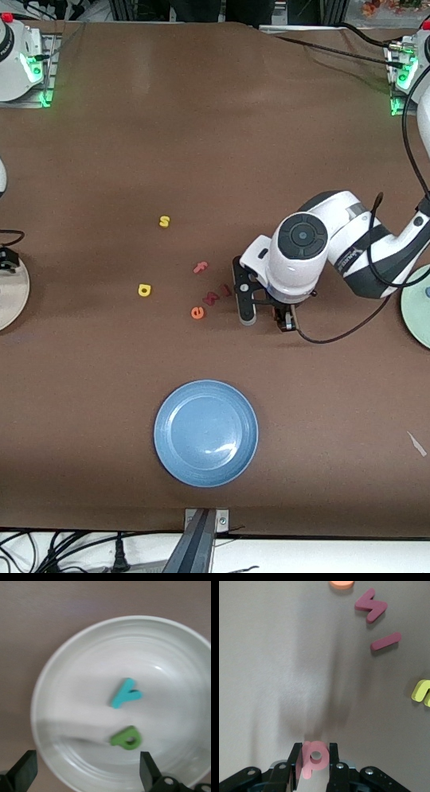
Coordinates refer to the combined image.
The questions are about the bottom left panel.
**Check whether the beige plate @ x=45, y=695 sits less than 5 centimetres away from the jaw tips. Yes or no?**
no

